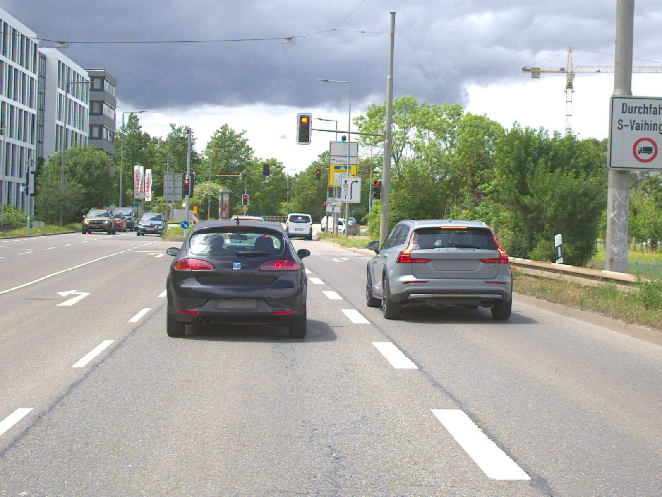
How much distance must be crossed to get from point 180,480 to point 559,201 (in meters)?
21.6

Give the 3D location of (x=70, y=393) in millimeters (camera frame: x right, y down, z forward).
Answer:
(-2215, 1227, 12023)

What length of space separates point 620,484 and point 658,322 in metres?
10.0

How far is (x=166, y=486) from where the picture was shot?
7.99m

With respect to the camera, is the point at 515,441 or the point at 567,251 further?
the point at 567,251

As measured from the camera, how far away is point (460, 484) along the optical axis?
8287 millimetres

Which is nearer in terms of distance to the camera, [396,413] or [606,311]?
[396,413]

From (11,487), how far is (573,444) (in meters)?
3.91

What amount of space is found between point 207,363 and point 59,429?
4.61 meters

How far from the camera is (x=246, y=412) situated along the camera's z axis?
11.1 meters

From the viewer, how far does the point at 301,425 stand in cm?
1050

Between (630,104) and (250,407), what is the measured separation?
14.4 metres

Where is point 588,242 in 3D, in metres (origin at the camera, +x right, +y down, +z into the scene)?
(5.22, -0.11, 28.83)

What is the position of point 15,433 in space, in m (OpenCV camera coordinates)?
(-2.20, 1.28, 9.85)

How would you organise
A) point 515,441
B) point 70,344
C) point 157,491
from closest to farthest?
point 157,491 < point 515,441 < point 70,344

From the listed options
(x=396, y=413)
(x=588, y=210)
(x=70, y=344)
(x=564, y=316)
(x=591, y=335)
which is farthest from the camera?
(x=588, y=210)

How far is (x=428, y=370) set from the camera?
14398mm

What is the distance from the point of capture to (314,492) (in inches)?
314

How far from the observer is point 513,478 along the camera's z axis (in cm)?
846

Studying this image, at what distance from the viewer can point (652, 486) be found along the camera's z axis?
27.0 feet

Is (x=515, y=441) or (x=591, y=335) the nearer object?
(x=515, y=441)

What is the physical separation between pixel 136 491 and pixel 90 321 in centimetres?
1246

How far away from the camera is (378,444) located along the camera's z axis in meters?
9.68
